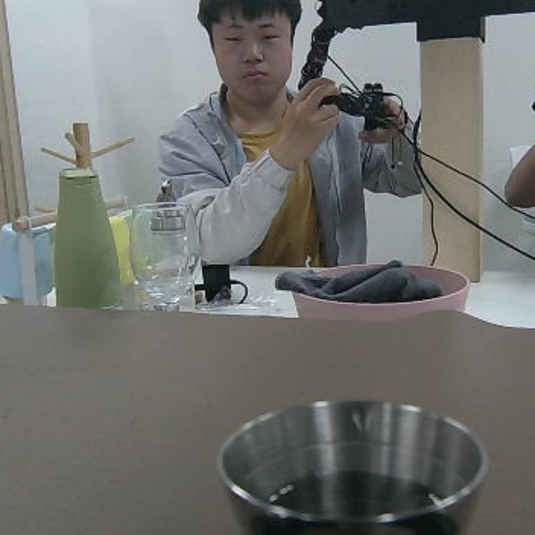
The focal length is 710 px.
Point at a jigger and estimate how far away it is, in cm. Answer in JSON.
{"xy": [353, 494], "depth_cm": 14.4}
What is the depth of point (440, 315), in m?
0.59
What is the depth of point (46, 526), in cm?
31.6
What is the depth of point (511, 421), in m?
0.40
